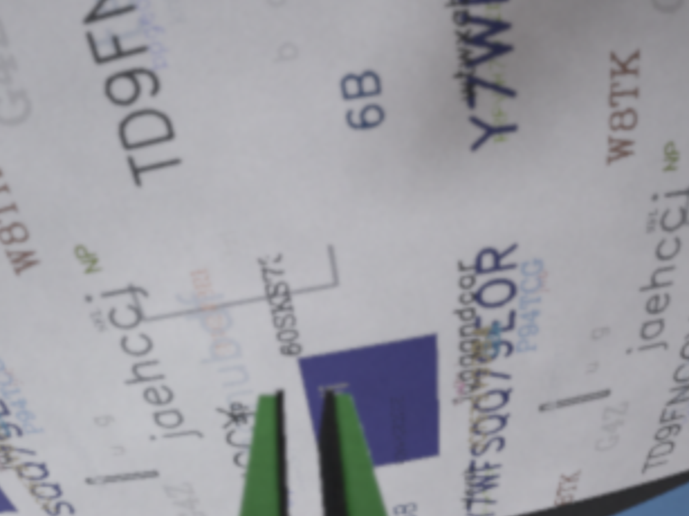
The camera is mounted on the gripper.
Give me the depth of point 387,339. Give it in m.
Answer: The depth is 0.150 metres.
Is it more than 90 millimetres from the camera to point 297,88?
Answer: Yes
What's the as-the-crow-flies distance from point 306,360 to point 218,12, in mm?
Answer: They're about 83 millimetres apart.
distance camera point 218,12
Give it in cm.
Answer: About 10.6 centimetres from the camera.
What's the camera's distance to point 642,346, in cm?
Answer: The depth is 16.4 centimetres.
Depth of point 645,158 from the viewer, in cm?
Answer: It's about 13.3 centimetres away.
